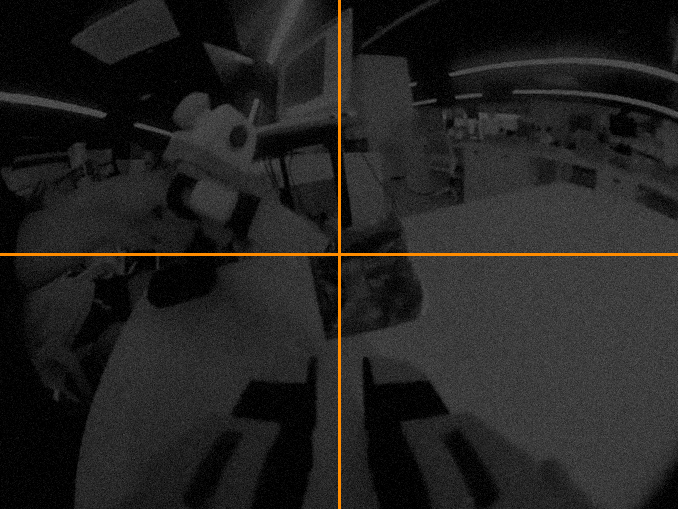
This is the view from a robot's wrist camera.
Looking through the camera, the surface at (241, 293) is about 26 centimetres away.
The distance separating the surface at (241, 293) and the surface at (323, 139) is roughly 46 centimetres.
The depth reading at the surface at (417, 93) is 432 centimetres.
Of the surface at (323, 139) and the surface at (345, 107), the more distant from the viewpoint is the surface at (323, 139).
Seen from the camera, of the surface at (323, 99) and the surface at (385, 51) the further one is the surface at (385, 51).
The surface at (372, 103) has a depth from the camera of 403 centimetres.
